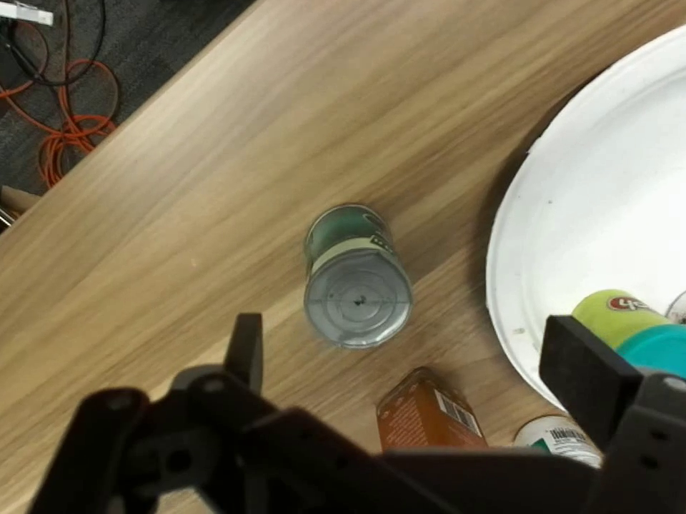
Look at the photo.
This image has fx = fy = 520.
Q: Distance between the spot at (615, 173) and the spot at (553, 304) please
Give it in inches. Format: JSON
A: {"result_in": 2.9}
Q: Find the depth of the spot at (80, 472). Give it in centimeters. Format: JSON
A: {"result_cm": 8.4}
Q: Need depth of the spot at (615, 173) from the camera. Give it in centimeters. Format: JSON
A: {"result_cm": 26.4}
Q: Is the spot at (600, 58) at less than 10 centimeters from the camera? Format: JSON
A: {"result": false}
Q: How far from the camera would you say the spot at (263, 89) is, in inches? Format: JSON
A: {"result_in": 9.5}
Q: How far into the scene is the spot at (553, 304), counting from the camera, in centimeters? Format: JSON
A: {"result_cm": 28.9}
